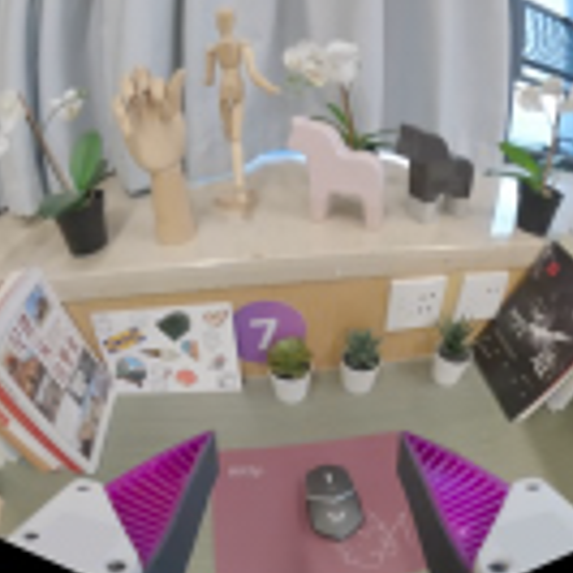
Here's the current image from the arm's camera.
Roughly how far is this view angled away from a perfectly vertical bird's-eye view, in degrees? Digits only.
56

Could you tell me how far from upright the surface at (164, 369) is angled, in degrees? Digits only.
9

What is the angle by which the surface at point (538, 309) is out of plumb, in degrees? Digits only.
28

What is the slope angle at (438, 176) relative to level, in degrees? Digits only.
87

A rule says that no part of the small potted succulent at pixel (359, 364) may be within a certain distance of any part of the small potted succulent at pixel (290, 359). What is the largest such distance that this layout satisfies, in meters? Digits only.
0.05

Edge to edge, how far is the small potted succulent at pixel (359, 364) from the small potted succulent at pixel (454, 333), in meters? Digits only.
0.09

